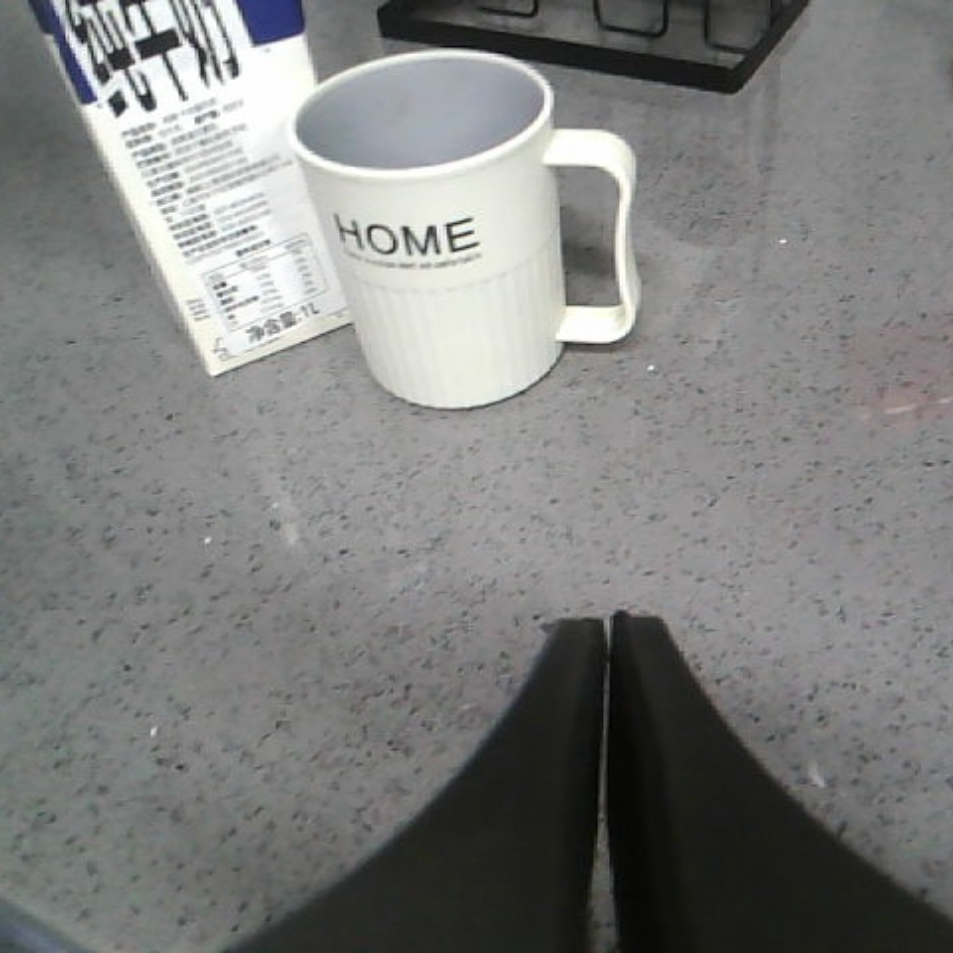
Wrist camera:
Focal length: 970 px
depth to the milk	13.0 inches.
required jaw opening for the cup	4.0 inches.
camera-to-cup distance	11.7 inches.
